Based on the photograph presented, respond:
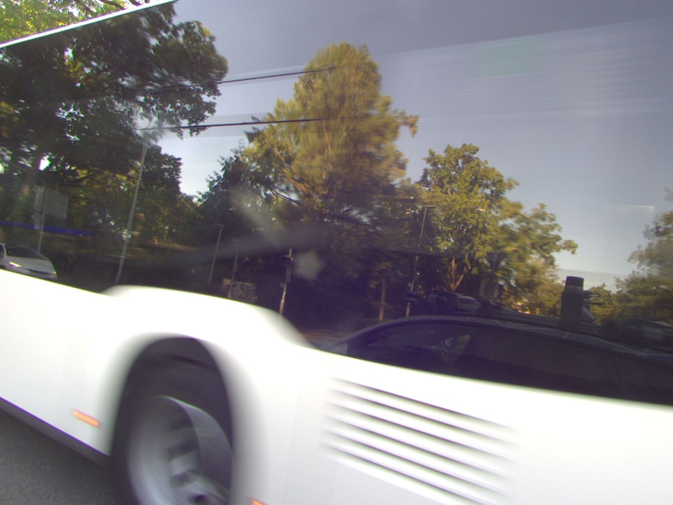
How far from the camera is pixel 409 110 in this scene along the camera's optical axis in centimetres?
169

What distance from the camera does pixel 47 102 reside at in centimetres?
334

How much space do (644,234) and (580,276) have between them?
0.23 meters

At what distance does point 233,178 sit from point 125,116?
1.23m

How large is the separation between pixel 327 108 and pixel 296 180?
340 cm

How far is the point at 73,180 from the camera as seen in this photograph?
24.8ft

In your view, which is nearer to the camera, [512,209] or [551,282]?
[551,282]

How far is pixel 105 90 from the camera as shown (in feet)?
9.49

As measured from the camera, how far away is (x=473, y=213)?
171cm

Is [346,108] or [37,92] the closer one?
[346,108]

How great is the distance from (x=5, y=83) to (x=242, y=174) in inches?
86.1

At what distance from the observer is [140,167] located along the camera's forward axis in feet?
20.1

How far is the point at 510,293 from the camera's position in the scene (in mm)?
1440

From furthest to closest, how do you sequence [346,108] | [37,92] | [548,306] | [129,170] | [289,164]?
[129,170]
[37,92]
[289,164]
[346,108]
[548,306]

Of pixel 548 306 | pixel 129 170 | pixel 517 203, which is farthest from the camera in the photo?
pixel 129 170

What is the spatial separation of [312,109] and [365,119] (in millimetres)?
249

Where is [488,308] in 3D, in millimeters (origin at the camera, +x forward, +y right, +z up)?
(1476, 490, -173)

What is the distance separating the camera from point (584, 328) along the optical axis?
1.33 m

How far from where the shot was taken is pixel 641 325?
1.28 metres

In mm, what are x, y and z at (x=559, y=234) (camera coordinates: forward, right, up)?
(1416, 690, 55)

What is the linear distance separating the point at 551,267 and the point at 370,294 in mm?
623

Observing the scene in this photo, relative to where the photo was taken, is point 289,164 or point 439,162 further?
point 289,164

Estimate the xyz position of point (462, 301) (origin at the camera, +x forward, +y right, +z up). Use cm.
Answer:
(153, 42, -16)
